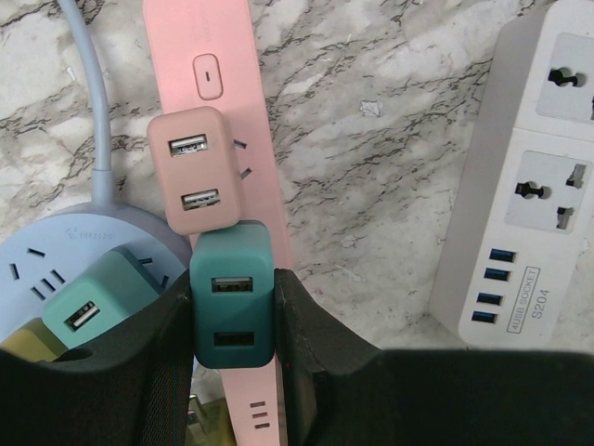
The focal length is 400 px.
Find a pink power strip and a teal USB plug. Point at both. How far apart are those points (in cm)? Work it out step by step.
Pink power strip: at (200, 30), depth ≈ 16.5 cm
Teal USB plug: at (115, 288), depth ≈ 14.3 cm
Difference in the image plane ≈ 10.6 cm
Depth difference = 16.5 - 14.3 = 2.2 cm
Distance = √(difference in the image plane² + depth difference²) = √(10.6² + 2.2²) = 10.8 cm
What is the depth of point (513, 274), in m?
0.189
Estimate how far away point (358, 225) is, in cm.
21.2
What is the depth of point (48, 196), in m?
0.203
